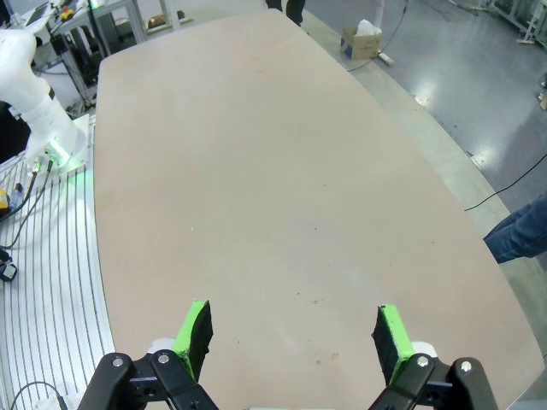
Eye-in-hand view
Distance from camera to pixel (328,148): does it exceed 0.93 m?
No.
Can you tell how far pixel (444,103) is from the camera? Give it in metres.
1.944 m.
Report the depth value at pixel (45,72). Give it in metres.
1.750 m.
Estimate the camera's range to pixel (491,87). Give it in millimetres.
2058 mm.
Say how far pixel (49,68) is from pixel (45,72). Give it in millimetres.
39 mm.
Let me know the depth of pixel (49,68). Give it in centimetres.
175.0 cm.
